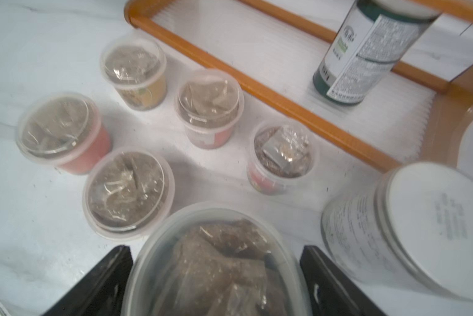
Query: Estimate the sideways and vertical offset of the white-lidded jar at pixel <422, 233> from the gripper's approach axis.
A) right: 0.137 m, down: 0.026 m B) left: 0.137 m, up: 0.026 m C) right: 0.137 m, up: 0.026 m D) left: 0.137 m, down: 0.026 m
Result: A) right: 0.137 m, down: 0.026 m
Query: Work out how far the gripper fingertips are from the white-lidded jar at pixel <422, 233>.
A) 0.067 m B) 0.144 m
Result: B) 0.144 m
